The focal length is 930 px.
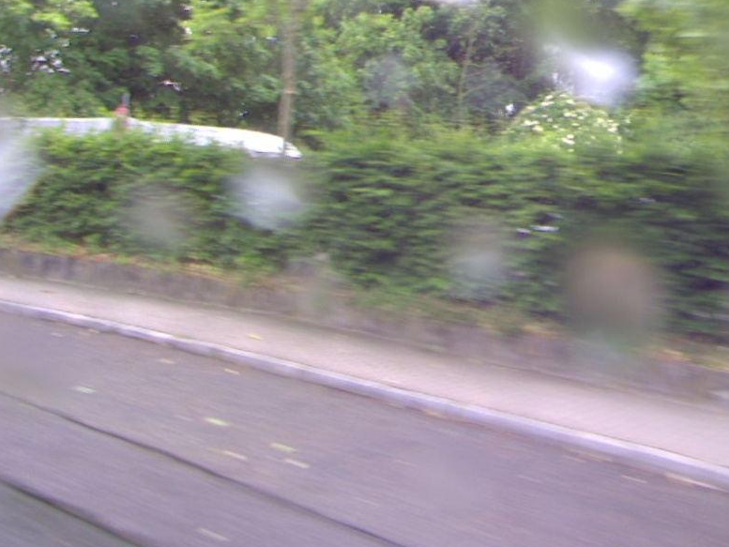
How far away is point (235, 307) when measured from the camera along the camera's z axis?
12729mm

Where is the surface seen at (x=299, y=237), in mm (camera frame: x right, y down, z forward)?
(-827, -463, 12657)

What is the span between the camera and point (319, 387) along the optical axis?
8884 mm

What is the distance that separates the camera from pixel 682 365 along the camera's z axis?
886 cm

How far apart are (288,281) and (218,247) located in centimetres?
135

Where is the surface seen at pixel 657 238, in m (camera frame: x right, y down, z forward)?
(3.10, -0.36, 9.47)

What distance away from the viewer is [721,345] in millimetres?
9440

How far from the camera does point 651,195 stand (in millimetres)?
9633

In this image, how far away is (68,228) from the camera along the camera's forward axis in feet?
48.9

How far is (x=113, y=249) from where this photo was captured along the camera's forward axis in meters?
14.6

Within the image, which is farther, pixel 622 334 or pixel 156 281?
pixel 156 281

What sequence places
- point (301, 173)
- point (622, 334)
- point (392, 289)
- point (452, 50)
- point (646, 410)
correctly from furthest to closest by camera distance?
point (452, 50), point (301, 173), point (392, 289), point (622, 334), point (646, 410)

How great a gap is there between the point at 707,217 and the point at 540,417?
10.2ft

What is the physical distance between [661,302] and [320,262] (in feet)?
16.3

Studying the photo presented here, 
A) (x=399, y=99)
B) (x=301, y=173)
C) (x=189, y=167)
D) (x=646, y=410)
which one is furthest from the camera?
(x=399, y=99)

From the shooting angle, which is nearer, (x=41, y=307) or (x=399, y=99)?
(x=41, y=307)

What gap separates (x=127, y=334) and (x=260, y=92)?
13.6 meters

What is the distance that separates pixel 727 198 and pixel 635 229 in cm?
102

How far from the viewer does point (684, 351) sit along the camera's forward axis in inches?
357

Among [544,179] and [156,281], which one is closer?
[544,179]

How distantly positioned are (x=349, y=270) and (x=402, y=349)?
5.62 ft

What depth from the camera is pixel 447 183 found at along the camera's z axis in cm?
1135

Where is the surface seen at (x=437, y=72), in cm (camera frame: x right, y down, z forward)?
(252, -659, 3150)
